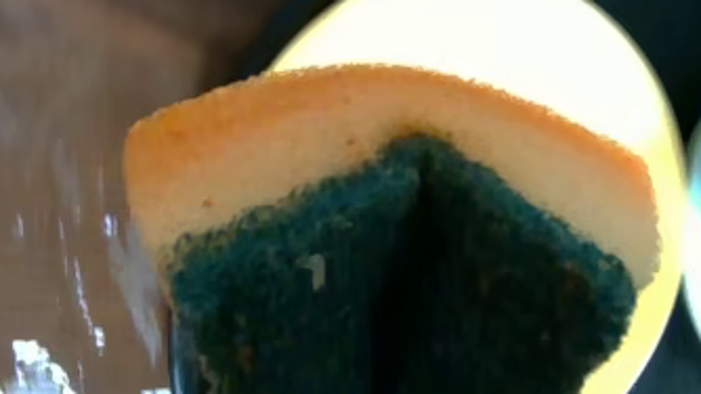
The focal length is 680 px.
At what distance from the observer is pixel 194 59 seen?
0.230 metres

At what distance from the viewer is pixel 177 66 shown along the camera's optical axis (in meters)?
0.228

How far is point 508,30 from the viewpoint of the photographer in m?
0.250

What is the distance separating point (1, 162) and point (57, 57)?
0.037m

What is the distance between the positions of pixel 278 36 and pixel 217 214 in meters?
0.175

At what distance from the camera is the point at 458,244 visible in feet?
0.213

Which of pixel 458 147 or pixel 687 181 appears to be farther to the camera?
pixel 687 181

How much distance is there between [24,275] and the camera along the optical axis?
0.219 m

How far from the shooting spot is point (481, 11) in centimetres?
24.6

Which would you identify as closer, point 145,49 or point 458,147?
point 458,147

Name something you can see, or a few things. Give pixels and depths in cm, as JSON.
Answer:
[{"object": "sponge", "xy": [401, 265], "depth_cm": 6.8}, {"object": "yellow plate", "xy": [548, 34], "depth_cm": 25.3}, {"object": "table", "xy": [47, 53], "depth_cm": 21.6}]

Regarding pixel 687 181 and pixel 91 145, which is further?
pixel 687 181

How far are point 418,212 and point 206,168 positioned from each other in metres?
0.022

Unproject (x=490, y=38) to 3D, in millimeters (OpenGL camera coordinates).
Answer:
(52, 59, -250)

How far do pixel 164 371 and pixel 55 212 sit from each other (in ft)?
0.213

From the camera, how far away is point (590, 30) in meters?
0.255

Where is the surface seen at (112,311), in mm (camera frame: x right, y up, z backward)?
(-79, -38, -229)

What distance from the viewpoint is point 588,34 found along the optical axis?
0.256m
